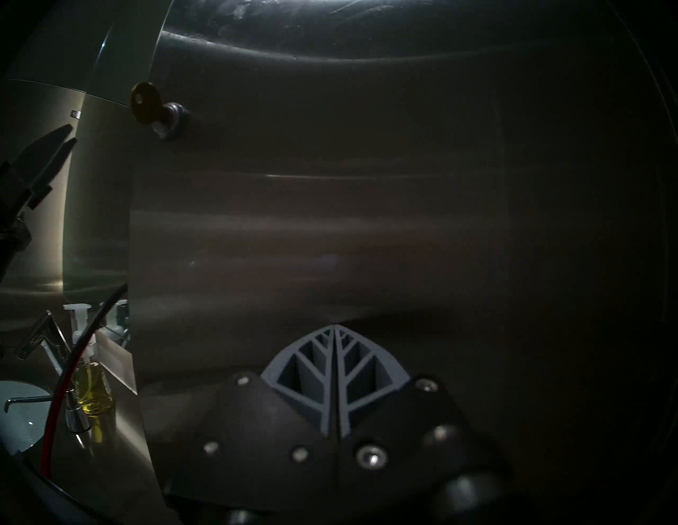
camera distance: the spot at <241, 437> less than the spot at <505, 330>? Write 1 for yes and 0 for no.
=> 1
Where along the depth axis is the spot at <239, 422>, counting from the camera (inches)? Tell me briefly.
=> Somewhere near 2.5 in.
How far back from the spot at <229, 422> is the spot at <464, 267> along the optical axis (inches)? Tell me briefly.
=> Close to 3.5 in.
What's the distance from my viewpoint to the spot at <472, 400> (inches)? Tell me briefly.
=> 5.9 in or so.
